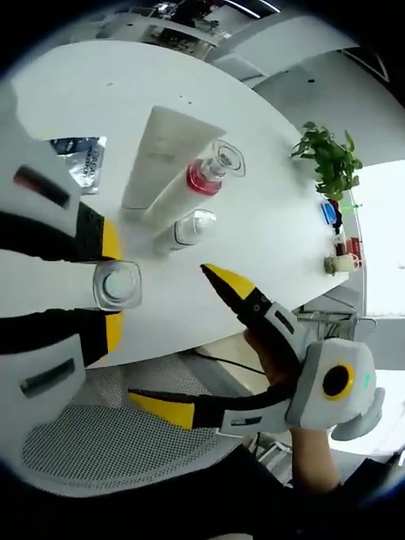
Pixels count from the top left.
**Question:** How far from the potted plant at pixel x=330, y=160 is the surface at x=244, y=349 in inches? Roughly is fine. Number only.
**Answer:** 61

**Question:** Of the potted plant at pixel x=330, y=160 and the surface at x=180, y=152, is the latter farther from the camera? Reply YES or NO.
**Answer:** NO

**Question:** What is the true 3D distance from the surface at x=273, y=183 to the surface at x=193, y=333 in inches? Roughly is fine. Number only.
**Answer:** 20

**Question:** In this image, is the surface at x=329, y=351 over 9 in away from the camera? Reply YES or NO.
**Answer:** NO

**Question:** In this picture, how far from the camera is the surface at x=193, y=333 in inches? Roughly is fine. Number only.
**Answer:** 12

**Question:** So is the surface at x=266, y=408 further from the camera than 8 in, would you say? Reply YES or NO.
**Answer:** NO

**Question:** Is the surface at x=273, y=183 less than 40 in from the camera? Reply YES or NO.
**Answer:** YES

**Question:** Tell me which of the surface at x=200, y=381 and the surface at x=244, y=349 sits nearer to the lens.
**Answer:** surface at x=200, y=381

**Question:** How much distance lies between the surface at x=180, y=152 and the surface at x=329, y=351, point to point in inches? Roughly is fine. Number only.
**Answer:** 8

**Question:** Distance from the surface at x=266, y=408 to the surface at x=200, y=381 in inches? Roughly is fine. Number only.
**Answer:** 7

